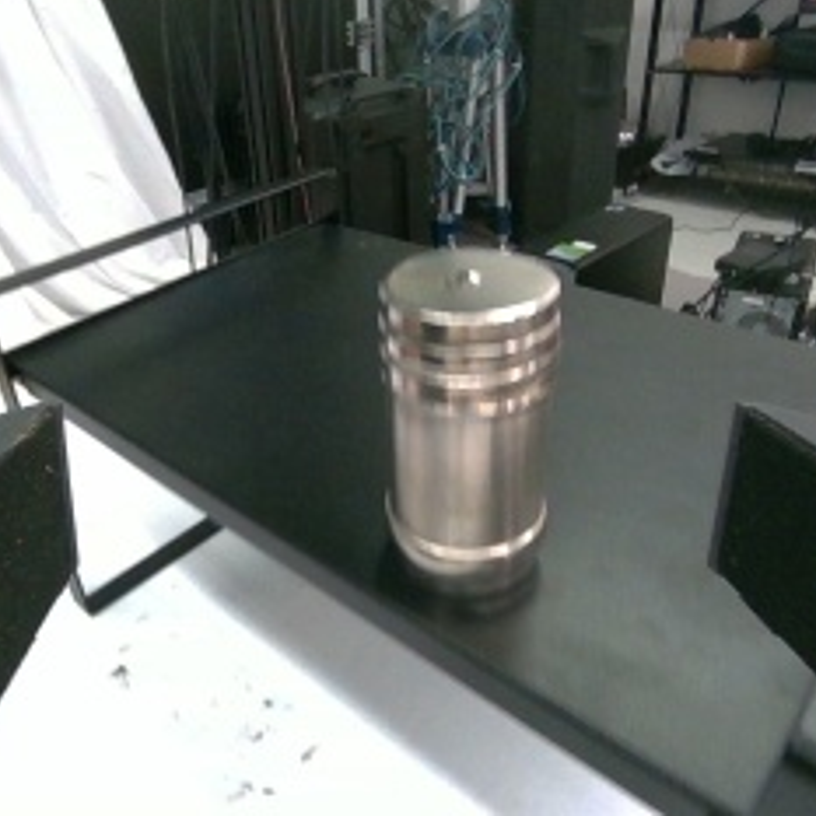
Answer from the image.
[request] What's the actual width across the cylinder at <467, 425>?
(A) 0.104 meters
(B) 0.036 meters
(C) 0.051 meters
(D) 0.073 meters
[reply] B
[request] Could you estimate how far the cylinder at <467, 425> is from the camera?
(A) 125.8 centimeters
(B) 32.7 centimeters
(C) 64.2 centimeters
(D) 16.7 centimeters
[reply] D
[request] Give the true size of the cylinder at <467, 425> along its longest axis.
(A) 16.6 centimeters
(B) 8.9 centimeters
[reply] B
